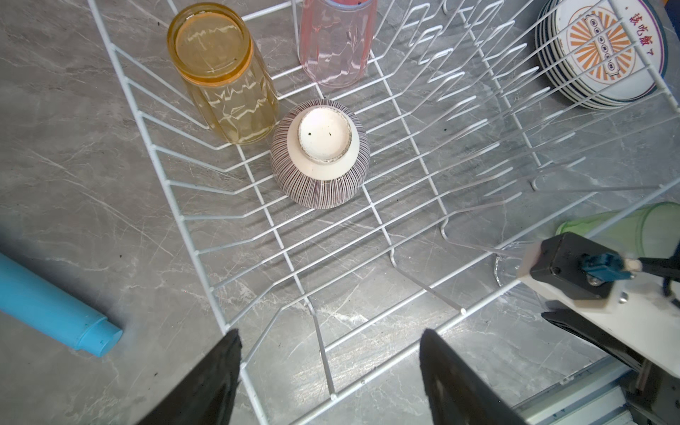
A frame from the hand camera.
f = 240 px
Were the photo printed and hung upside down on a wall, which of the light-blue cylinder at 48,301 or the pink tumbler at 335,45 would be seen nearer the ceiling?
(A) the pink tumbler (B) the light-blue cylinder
(B)
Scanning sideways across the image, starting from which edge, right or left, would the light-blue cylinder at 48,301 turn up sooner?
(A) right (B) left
(B)
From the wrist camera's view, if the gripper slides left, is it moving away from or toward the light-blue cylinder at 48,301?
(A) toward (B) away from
(A)
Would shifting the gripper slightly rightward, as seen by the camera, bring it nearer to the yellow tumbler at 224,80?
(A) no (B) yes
(A)
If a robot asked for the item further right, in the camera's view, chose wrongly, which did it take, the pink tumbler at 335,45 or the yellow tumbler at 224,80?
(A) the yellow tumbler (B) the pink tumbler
(A)
